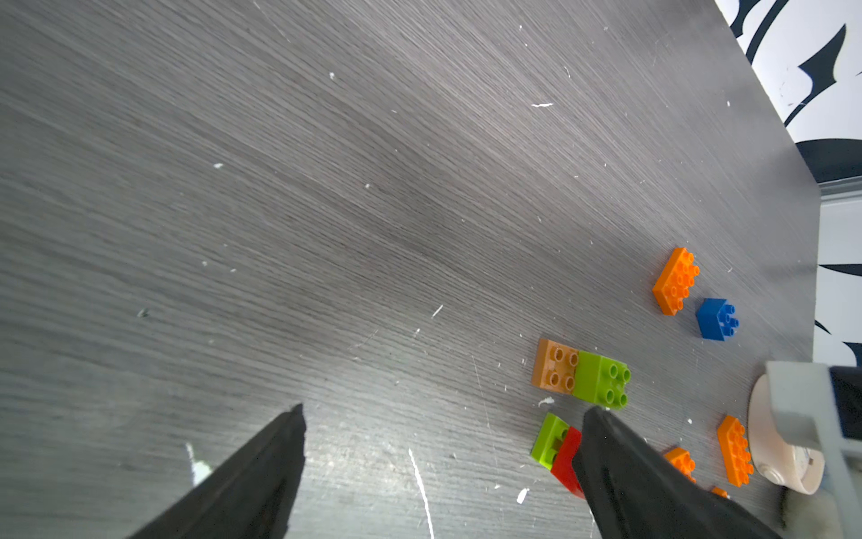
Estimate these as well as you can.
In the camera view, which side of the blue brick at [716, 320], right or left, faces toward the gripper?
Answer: left
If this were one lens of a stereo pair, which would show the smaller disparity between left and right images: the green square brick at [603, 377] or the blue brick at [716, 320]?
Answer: the blue brick
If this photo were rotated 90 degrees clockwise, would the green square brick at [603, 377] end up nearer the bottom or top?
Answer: bottom
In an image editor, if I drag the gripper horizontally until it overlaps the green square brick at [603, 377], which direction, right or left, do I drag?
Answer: right
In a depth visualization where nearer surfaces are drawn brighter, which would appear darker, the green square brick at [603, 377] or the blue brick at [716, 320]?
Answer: the blue brick
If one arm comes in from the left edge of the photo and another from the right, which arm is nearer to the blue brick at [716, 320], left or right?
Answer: right
